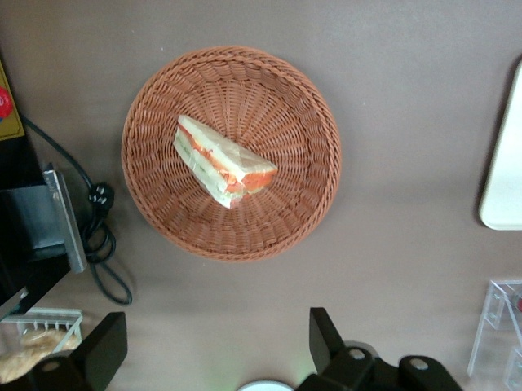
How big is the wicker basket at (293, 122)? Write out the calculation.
True span: about 29.5 cm
Edge pixels: (177, 59), (286, 250)
Apparent span = sqrt((286 - 177)^2 + (250 - 59)^2) = 220 px
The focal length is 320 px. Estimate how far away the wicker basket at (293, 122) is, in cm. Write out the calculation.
Distance = focal length * true span / apparent span = 320 * 29.5 / 220 = 42.9 cm
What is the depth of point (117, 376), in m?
0.633
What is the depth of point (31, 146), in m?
0.473
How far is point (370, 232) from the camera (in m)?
0.515
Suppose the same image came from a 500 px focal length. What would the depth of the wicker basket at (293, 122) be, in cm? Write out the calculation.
Distance = focal length * true span / apparent span = 500 * 29.5 / 220 = 67.0 cm
